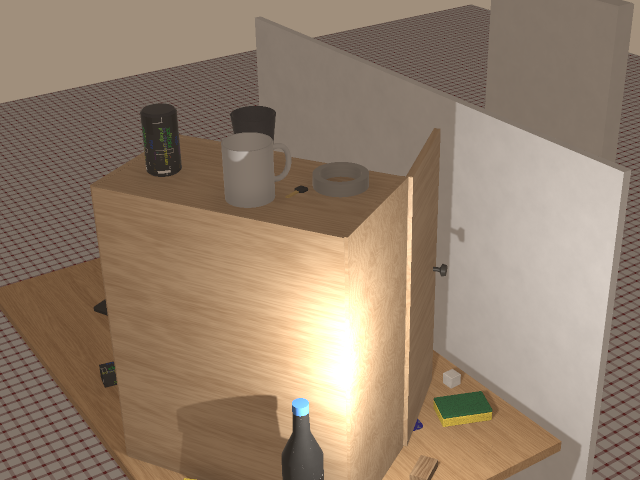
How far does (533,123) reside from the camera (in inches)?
136.03

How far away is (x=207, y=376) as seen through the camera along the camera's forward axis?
193.5cm

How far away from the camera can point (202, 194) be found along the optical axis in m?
1.818

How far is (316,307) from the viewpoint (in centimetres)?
174.4

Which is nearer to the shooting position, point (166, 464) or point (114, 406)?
point (166, 464)

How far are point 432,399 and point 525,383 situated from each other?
0.223 meters

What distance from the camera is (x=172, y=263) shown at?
6.071 ft

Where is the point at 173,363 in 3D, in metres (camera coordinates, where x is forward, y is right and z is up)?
(1.962, -0.280, -0.236)

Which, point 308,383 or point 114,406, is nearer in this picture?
point 308,383

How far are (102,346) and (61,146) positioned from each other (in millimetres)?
3335

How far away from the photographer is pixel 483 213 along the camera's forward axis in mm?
2299

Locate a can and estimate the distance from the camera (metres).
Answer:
(161, 139), 1.852 metres

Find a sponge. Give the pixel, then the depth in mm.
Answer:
(462, 408), 2219 mm

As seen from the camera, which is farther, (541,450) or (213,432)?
(541,450)

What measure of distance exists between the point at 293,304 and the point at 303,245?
12.2 cm

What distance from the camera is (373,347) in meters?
1.868

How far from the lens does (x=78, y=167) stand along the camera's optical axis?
5.372 metres

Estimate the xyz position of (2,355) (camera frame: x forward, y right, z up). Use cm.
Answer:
(381.0, -118.0, -42.9)

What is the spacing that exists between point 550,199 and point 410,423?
0.550m
